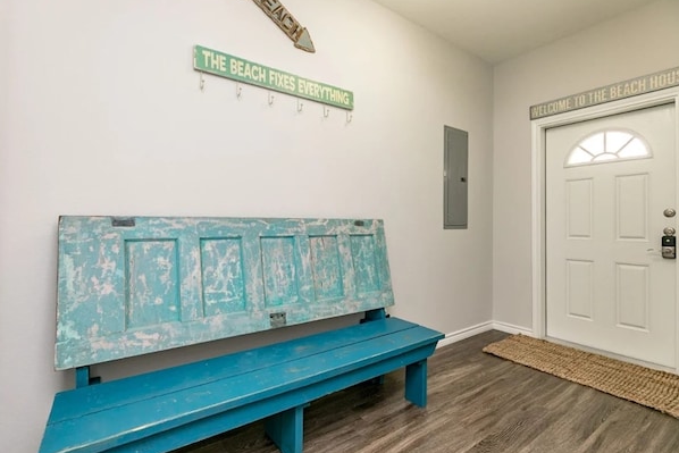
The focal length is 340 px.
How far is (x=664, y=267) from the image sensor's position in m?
2.60

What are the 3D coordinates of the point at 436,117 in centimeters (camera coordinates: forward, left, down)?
(307, -87, -98)

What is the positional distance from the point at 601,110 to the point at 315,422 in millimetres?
3263

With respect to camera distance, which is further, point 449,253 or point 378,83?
point 449,253

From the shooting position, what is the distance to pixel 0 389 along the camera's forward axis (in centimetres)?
139

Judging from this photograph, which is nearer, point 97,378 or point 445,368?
point 97,378

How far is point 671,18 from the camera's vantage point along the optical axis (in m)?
2.54

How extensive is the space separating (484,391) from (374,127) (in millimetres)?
2021

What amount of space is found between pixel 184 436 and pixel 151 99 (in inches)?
60.5

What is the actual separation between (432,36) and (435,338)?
2.57 meters

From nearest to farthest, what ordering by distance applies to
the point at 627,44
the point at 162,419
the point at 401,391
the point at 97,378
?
the point at 162,419 → the point at 97,378 → the point at 401,391 → the point at 627,44

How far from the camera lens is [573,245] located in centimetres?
311

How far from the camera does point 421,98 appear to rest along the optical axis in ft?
9.67

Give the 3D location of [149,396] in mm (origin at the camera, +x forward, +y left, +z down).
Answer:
(1322, 745, 667)

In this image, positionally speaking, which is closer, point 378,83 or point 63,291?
point 63,291

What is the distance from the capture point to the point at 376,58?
2.63m

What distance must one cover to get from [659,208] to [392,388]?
244cm

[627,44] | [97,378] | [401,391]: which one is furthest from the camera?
[627,44]

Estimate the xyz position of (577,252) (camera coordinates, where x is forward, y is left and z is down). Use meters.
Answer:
(3.09, -2.15, 0.24)

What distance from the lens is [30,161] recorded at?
4.75 feet

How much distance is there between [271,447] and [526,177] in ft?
10.3

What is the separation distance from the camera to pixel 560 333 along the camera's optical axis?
3.21 meters

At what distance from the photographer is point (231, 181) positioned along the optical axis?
6.41 ft
